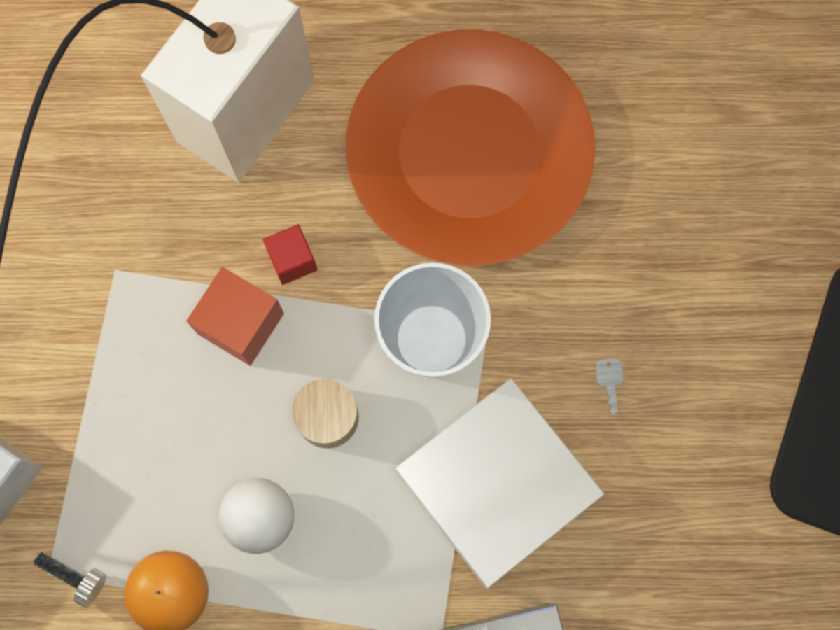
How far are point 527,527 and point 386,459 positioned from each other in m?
0.12

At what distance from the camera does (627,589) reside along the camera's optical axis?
948mm

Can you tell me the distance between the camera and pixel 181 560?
90.8 cm

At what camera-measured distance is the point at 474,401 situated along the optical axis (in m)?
0.98

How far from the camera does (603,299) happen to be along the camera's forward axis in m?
1.00

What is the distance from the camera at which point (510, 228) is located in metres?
1.00

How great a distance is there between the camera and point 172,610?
2.921 feet

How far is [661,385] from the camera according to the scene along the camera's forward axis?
982mm

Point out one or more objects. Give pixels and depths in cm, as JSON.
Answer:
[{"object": "block", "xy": [290, 254], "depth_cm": 97.0}, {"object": "cup", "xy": [432, 319], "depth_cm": 98.8}]

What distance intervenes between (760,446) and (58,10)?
0.69m

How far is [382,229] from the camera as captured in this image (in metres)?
0.99

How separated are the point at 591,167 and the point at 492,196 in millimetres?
84

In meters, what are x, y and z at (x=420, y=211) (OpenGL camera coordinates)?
(0.000, 0.085, -1.006)

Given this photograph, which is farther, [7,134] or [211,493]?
[7,134]

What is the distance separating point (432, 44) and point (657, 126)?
0.659 feet

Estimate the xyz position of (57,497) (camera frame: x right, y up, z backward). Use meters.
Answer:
(-0.283, -0.143, -0.963)

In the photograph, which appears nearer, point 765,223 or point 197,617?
point 197,617
